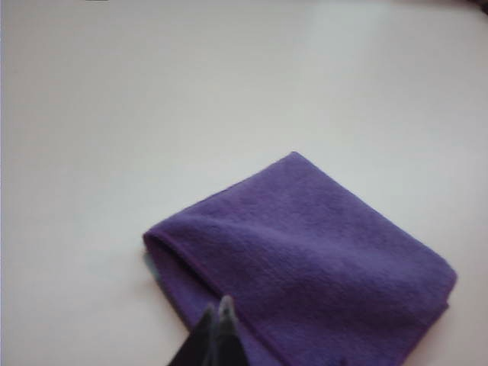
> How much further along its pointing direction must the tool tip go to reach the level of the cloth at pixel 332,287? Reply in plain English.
Something like 0.078 m.
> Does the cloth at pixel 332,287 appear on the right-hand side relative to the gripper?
yes
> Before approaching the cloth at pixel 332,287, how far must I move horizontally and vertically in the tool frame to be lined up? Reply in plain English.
Go 0.055 m right and 0.066 m down.
